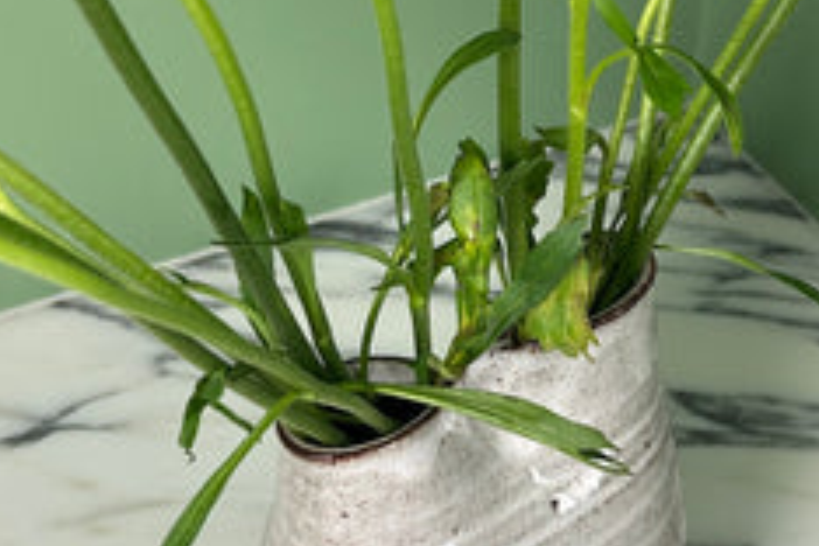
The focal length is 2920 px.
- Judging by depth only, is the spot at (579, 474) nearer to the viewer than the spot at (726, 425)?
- yes
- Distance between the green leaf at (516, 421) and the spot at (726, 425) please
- 0.280 m
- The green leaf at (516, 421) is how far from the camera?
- 0.674 m
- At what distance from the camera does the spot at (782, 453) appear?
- 0.934 m
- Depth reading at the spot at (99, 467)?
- 0.911 m
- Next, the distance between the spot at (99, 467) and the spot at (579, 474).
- 0.238 m
